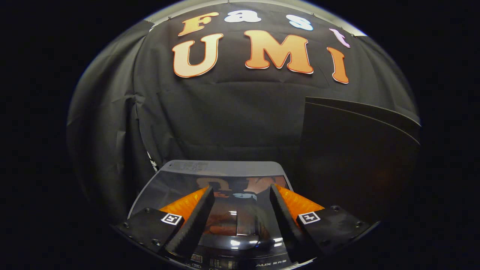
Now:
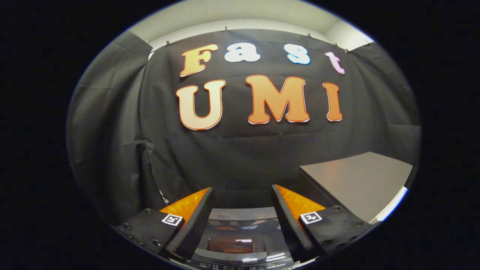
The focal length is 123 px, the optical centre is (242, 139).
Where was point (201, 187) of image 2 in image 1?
[189, 144]
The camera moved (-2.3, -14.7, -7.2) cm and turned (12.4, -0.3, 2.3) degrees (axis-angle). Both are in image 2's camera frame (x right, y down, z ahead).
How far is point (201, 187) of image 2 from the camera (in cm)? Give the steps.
Same point in image 1: (189, 144)
Lens distortion: too large to triangulate
Depth by eye ≈ 59.4 cm
